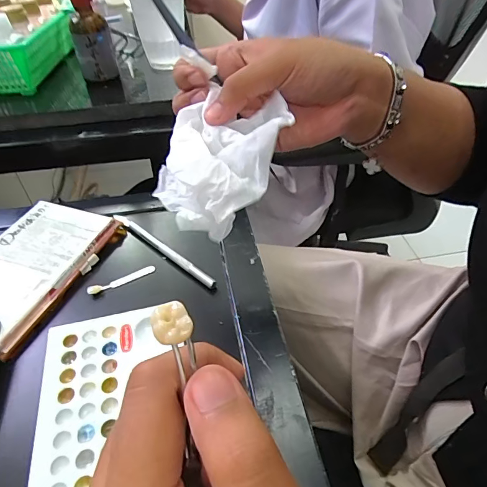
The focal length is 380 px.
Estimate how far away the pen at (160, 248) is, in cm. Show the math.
Edges: (116, 215), (215, 288)
Actual size across the line of sight ≈ 11.2 cm
Apparent size = sqrt((215 - 116)^2 + (288 - 215)^2) = 123 px
Depth = focal length * actual size / apparent size = 380 * 11.2 / 123 = 34.6 cm
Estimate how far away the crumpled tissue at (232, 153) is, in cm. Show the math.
Edges: (277, 92), (215, 242)
Actual size across the line of sight ≈ 9.5 cm
Apparent size = sqrt((277 - 215)^2 + (242 - 92)^2) = 162 px
Depth = focal length * actual size / apparent size = 380 * 9.5 / 162 = 22.3 cm
